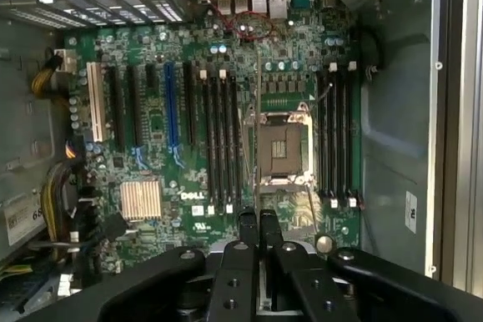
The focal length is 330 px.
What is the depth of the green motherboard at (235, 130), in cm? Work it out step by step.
True span ≈ 30.5 cm
Edges: (85, 148), (358, 117)
Span in the image = √((358 − 85)² + (148 − 117)²) = 275 px
Distance = focal length × true span / span in the image = 330 × 30.5 / 275 = 36.6 cm
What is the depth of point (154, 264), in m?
0.096
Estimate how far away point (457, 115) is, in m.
0.204
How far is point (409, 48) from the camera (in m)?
0.246
